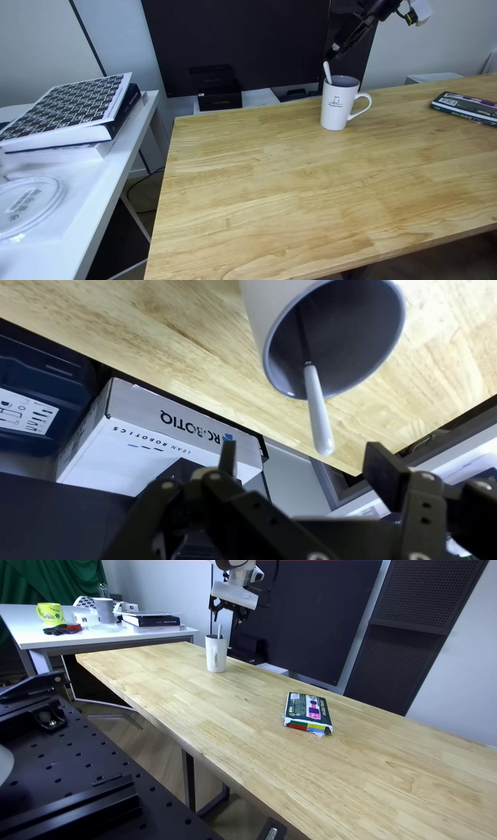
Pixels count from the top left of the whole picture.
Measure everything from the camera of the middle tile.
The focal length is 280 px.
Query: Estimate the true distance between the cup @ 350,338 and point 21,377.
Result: Approximately 0.569 meters
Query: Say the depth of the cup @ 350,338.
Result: Approximately 0.201 meters
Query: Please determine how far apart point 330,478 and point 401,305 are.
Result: Approximately 0.617 meters
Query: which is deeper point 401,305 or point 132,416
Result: Point 132,416
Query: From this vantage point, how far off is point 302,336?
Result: Approximately 0.218 meters
